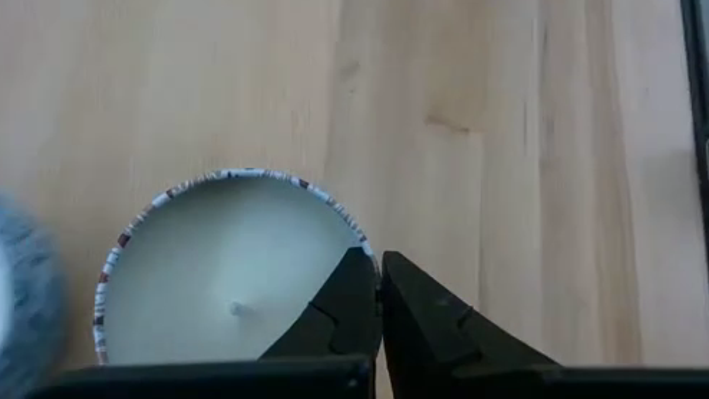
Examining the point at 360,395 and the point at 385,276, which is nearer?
the point at 360,395

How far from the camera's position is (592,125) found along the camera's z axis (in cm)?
35.8

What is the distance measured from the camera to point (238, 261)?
120mm

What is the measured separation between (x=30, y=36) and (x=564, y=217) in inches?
14.66

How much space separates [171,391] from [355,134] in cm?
28.3

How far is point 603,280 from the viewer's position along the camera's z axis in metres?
0.333

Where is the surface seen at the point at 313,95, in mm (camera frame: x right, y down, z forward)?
(-28, -70, 311)

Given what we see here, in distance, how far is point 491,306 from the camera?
0.310 m

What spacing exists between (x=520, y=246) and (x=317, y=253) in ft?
0.781

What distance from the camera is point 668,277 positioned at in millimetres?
346

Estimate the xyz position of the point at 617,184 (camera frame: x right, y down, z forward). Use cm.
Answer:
(19.7, -1.1, 35.2)

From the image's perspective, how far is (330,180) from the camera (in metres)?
0.302

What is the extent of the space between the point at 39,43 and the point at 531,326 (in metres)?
0.362

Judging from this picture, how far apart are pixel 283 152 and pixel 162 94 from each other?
0.084 meters

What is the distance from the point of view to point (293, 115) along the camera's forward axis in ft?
0.999

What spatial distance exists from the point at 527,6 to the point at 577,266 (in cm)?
20.4

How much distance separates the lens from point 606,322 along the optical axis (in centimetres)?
32.7

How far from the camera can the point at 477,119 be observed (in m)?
0.336

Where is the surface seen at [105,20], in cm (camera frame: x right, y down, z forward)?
(-16.0, -11.4, 28.8)

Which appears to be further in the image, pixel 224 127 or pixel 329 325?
pixel 224 127

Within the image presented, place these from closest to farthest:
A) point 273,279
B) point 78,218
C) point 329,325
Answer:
point 329,325, point 273,279, point 78,218

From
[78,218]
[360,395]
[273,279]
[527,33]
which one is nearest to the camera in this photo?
[360,395]

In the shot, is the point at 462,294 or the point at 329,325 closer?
the point at 329,325
